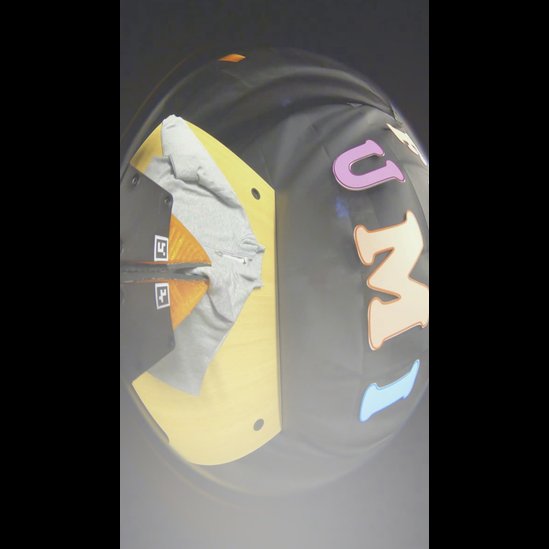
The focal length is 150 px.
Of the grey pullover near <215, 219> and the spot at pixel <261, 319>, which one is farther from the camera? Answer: spot at pixel <261, 319>
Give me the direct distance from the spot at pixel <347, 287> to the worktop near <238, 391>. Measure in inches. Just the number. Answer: 18
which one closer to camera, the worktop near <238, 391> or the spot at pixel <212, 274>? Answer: spot at pixel <212, 274>
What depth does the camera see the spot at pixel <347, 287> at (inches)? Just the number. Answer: 15
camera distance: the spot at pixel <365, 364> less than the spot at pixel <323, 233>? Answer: Yes
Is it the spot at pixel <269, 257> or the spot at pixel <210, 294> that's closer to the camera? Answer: spot at pixel <210, 294>
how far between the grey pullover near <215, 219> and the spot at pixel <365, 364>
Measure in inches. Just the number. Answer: 25
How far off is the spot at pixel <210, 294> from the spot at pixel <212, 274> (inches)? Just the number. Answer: 1
